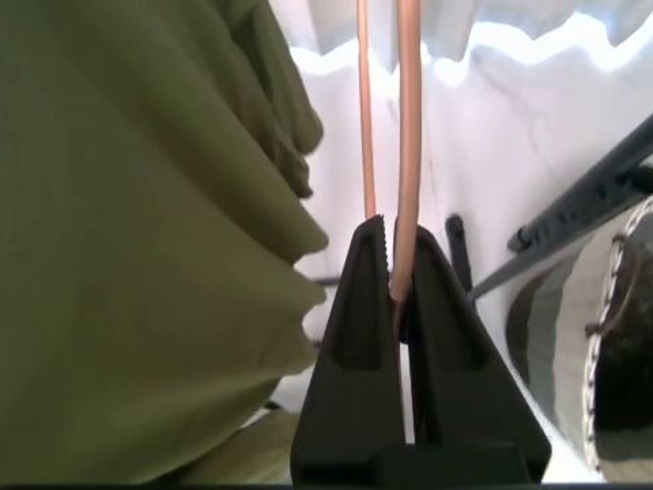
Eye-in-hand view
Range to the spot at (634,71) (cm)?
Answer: 106.6 centimeters from the camera.
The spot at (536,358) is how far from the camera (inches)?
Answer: The depth is 29.6 inches.
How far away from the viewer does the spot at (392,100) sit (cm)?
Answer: Somewhere near 111.7 centimeters.
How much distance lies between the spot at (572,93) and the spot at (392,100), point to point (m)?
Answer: My estimate is 0.458 meters.
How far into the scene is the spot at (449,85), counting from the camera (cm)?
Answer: It's 112.6 centimeters away.
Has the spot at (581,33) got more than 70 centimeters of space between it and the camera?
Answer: Yes.
